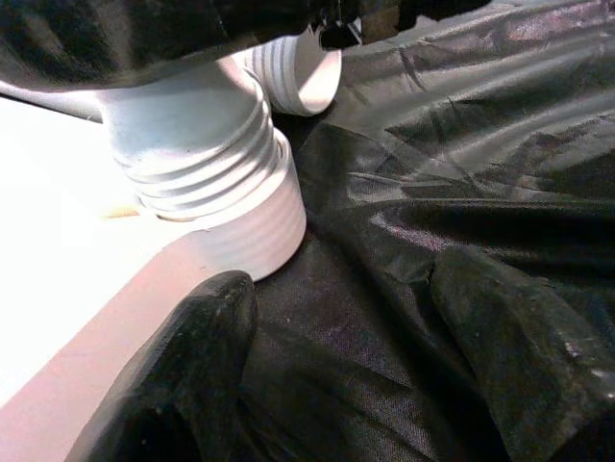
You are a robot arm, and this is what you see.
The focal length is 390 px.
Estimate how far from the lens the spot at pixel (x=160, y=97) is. Looks like 8.7 centimetres.
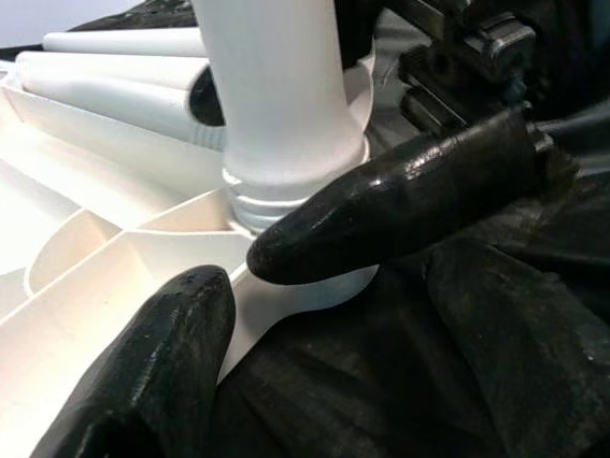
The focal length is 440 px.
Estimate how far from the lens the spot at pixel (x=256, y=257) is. Looks like 9.8 centimetres.
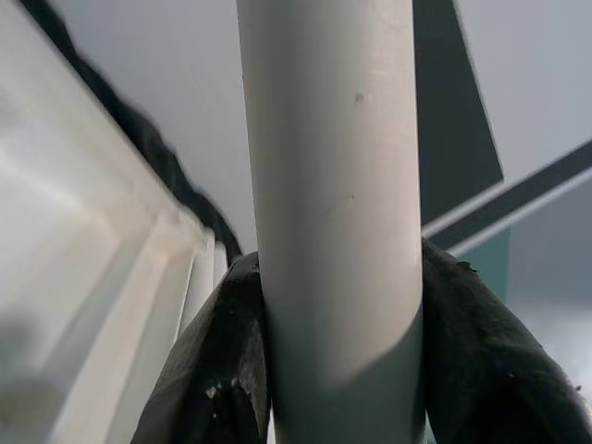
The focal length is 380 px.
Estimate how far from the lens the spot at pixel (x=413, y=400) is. Looks like 6.9 centimetres.
